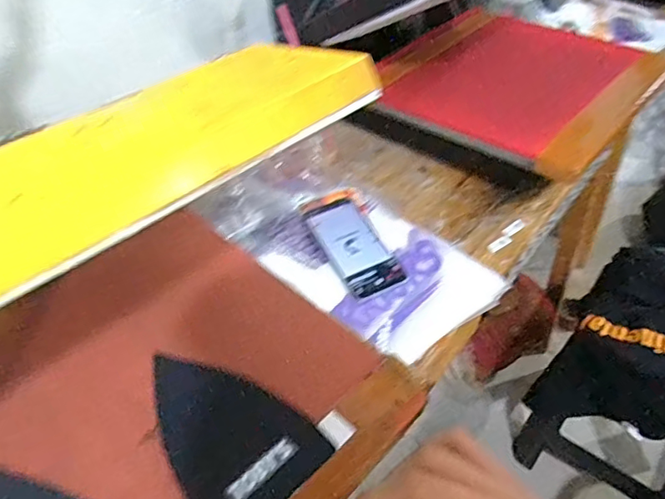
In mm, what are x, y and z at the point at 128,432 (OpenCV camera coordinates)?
(-154, 139, 427)

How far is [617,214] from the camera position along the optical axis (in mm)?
1886

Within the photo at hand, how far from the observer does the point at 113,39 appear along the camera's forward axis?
0.775 metres

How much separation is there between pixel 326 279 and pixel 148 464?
13.45 inches

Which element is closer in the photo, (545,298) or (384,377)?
(384,377)

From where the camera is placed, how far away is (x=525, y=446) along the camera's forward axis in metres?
1.231

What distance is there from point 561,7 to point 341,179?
0.759 m

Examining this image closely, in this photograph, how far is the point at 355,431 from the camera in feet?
1.340

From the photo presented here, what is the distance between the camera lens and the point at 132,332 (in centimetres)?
47.7

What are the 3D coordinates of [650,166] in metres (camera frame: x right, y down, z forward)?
(1.160, -0.302, 1.961)

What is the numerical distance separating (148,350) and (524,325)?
1.048m

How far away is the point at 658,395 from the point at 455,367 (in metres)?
0.441

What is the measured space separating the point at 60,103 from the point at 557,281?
1.056 metres

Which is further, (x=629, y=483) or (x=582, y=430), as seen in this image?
(x=582, y=430)

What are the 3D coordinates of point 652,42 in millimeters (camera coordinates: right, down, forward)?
(662, -427, 1111)

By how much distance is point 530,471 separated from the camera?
1.236 m

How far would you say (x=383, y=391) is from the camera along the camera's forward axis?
1.410 feet

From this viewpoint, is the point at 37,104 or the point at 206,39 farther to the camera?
the point at 206,39

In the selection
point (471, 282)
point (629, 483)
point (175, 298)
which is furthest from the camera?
point (629, 483)

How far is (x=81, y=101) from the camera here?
763 mm

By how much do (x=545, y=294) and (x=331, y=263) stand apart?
0.771 metres

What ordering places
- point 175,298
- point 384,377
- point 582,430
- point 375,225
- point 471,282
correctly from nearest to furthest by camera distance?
1. point 384,377
2. point 175,298
3. point 471,282
4. point 375,225
5. point 582,430

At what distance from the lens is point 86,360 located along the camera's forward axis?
46.4cm
